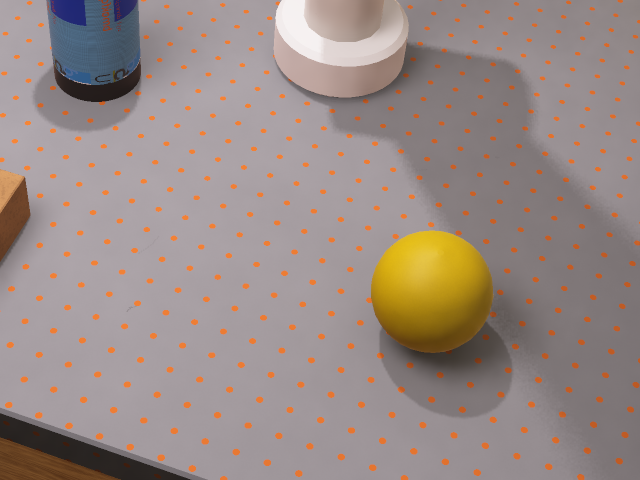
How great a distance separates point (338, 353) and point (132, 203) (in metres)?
0.161

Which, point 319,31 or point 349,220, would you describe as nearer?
point 349,220

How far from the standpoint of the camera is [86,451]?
0.682 metres

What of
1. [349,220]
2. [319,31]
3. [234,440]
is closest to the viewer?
[234,440]

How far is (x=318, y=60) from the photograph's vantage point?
32.61 inches

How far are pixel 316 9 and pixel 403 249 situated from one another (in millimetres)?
206

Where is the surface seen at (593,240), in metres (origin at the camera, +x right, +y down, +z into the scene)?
(0.166, 0.000, 0.790)

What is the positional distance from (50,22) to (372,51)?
0.202 metres

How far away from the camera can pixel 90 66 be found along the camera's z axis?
0.811m

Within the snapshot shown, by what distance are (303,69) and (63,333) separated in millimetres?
241

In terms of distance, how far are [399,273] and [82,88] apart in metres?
0.263

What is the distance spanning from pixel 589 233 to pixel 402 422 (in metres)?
0.185

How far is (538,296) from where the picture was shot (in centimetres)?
75.8

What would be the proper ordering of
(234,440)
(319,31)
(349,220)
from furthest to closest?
1. (319,31)
2. (349,220)
3. (234,440)

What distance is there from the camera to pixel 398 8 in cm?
86.2

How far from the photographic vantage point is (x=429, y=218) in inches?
31.15

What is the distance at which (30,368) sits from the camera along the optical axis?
70.0cm

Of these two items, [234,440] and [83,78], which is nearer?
[234,440]

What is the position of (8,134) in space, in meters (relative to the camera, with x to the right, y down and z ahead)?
(-0.194, -0.066, 0.810)

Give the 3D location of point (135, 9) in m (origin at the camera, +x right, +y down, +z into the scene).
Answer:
(-0.114, -0.142, 0.803)

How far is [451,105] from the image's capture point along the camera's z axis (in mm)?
857

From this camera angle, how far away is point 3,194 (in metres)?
0.732
